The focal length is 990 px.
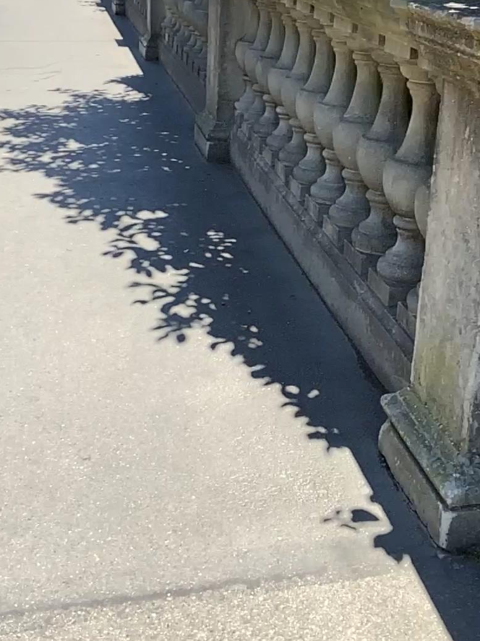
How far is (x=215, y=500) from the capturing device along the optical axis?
7.26 feet

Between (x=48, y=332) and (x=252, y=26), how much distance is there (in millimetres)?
2008

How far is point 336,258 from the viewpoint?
3120mm

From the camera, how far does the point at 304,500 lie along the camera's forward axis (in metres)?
2.21

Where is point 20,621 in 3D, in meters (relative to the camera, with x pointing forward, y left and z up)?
(1.87, 0.40, -0.55)

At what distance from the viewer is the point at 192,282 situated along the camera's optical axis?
3.40m

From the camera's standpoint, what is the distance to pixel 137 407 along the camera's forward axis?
2.59 m

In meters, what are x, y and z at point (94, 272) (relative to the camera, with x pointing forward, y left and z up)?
(3.45, 0.50, 0.17)

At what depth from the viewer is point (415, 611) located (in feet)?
6.18

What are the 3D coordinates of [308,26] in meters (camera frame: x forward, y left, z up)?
(3.51, -0.25, 1.06)

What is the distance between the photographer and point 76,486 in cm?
226

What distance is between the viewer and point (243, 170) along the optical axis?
4.60 metres

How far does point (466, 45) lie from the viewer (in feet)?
6.05

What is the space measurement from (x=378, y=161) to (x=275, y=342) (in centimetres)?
62
